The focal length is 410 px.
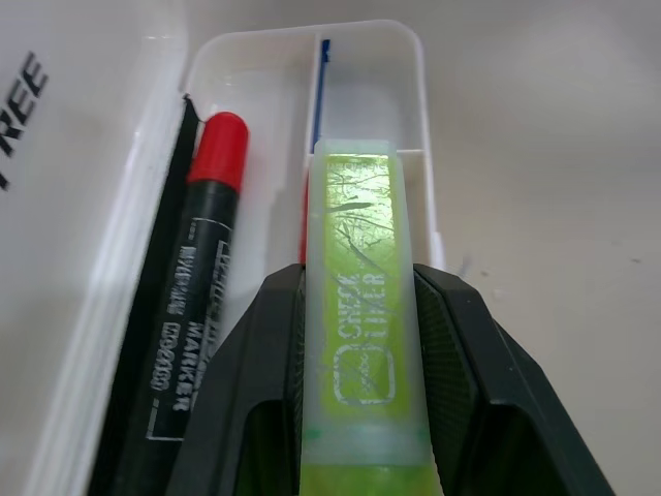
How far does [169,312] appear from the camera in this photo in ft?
0.357

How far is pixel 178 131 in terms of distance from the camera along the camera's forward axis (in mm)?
143

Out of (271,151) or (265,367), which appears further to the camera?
(271,151)

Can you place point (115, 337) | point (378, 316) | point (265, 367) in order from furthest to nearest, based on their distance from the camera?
point (115, 337) → point (378, 316) → point (265, 367)

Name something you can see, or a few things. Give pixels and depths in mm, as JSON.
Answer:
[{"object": "highlighter", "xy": [359, 288], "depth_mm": 89}]

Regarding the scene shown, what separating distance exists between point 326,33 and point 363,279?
0.367 ft

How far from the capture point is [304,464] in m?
0.073

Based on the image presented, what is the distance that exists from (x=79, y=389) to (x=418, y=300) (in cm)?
9.4

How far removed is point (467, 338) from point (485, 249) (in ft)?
0.178

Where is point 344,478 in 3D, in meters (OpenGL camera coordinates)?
(0.003, -0.043, -0.075)

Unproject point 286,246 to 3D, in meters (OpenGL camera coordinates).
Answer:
(-0.014, 0.001, -0.131)

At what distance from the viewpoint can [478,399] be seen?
0.060 m

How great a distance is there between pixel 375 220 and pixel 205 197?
0.056 m

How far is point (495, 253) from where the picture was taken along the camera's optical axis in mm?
113

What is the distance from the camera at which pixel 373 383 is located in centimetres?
8.0

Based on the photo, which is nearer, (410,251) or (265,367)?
(265,367)

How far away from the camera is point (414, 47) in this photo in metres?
0.151

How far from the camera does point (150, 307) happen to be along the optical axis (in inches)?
4.65
